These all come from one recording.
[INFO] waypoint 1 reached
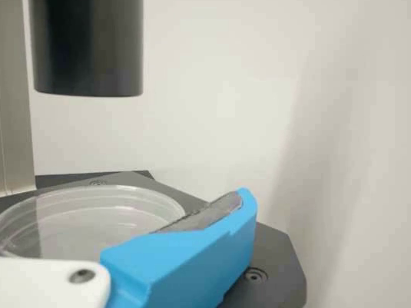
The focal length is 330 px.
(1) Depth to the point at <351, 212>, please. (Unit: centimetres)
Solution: The depth is 28.8 cm.
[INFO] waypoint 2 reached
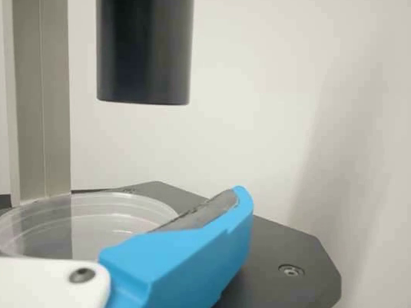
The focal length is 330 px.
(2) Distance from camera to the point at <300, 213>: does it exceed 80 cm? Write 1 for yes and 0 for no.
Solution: 0
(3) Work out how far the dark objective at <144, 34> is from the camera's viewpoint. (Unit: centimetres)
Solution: Looks like 13.3 cm.
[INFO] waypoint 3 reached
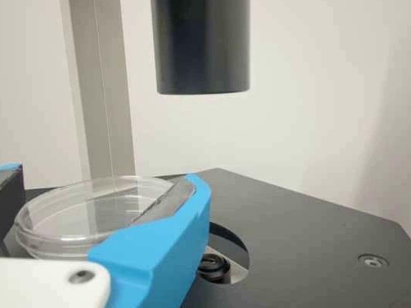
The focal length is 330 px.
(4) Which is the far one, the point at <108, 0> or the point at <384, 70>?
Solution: The point at <384, 70>, by depth.
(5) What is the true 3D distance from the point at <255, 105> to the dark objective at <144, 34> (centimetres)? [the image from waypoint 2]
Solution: They're about 24.0 cm apart.
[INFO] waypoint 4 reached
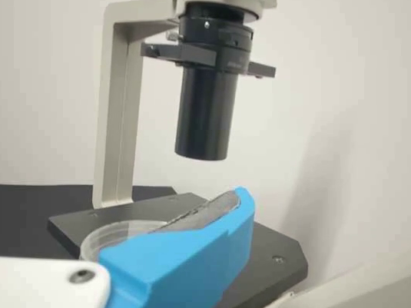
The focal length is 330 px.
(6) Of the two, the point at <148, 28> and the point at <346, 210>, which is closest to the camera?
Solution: The point at <148, 28> is in front.
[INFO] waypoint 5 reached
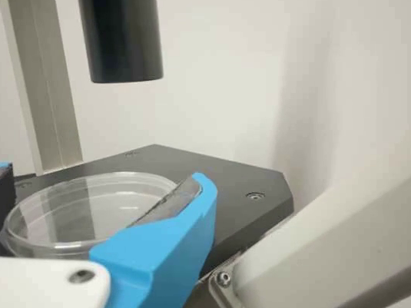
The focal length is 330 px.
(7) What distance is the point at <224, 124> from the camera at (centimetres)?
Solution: 42.8 cm or so.
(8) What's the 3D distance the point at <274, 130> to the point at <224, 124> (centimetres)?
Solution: roughly 6.9 cm
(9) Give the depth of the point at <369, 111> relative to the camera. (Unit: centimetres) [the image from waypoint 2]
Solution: 28.8 cm or so.
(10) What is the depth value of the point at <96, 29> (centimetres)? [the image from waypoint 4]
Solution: 78.9 cm.
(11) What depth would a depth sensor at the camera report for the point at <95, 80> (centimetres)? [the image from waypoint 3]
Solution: About 23.8 cm.
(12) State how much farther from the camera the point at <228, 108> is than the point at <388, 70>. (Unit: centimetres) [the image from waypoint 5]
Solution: 12.2 cm behind.
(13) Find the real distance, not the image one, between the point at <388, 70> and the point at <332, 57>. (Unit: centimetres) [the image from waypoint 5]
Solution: They're about 5.1 cm apart.
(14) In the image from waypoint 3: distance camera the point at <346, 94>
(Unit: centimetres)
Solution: It's 31.8 cm away.
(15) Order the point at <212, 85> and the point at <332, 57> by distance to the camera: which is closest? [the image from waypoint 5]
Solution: The point at <332, 57> is nearer.
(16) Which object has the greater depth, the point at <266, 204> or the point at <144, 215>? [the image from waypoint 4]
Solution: The point at <266, 204> is deeper.
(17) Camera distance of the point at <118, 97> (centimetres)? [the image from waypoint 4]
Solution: Depth: 36.1 cm.
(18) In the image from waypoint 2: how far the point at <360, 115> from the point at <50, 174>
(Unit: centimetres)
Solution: Looks like 25.9 cm.
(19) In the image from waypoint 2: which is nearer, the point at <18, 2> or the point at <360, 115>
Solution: It's the point at <18, 2>.
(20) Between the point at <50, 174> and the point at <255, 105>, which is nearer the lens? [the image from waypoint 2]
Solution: Going with the point at <50, 174>.
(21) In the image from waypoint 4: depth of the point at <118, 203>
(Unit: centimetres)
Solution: Roughly 38.0 cm from the viewpoint.
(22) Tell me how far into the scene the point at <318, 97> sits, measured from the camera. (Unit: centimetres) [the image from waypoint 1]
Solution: About 29.2 cm from the camera.
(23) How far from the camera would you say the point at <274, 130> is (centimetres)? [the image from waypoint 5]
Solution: The camera is 38.7 cm from the point at <274, 130>.
